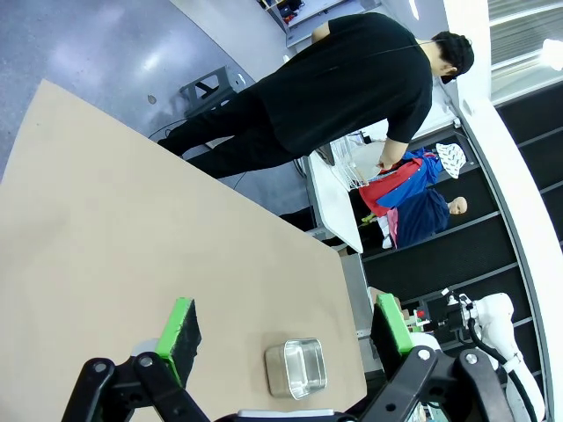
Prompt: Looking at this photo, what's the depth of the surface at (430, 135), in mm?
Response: 4168 mm

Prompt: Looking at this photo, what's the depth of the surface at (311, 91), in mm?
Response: 1049 mm

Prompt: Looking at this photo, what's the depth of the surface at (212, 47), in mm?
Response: 3015 mm

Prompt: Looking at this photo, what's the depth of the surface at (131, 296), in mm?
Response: 397 mm

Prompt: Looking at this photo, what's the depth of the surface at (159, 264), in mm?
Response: 465 mm

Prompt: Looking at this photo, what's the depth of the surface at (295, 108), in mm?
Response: 1083 mm

